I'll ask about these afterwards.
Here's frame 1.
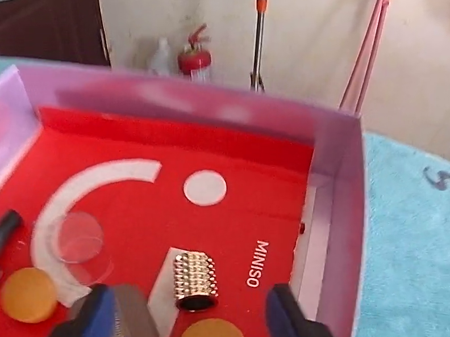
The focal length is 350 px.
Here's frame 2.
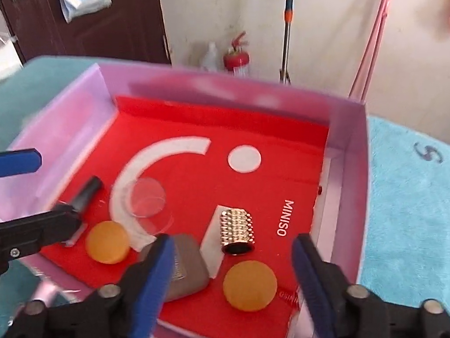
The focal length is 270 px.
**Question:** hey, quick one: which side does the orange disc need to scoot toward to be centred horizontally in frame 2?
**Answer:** right

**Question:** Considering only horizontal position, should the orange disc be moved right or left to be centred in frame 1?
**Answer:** right

